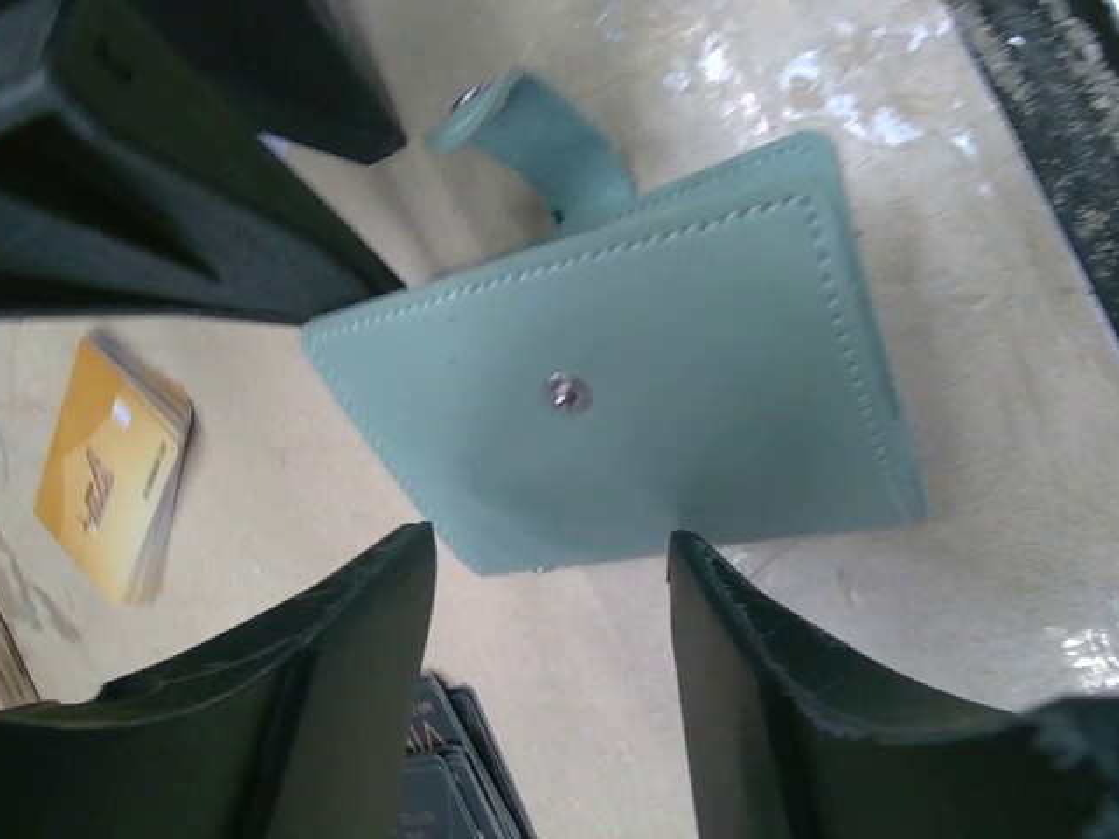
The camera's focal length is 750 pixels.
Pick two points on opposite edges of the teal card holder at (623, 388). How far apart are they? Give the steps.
Physical size ~ 9.1 cm
Opposite edges: (577, 112), (630, 557)
Apparent size = sqrt((630 - 577)**2 + (557 - 112)**2) = 448 px
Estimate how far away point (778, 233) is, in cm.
10.4
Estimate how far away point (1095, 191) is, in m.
0.129
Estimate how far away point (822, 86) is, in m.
0.142
